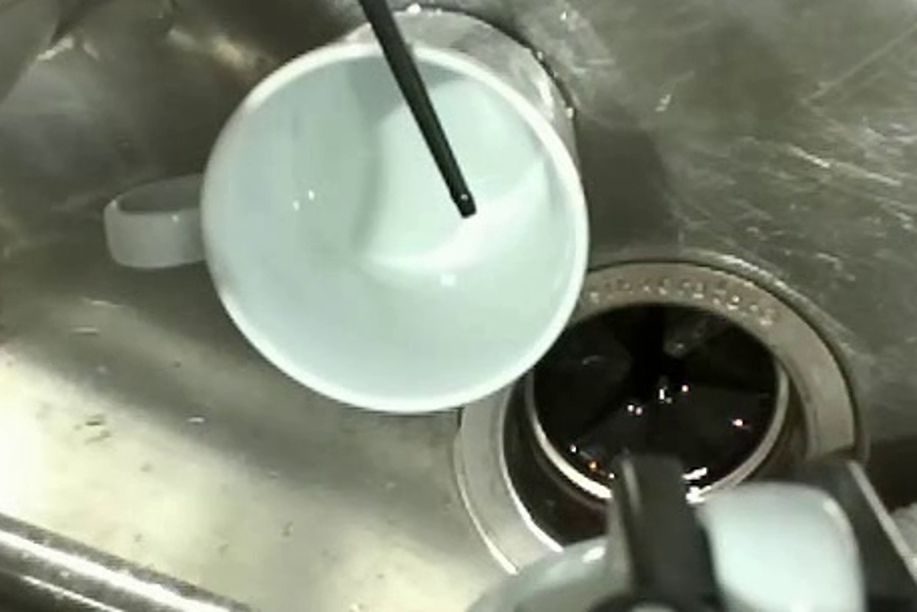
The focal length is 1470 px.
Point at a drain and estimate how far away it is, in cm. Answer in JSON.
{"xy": [687, 372], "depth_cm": 44.0}
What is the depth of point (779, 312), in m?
0.402
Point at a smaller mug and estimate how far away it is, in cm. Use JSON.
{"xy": [402, 301], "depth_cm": 34.4}
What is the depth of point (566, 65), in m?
0.379
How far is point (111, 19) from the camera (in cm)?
38.7
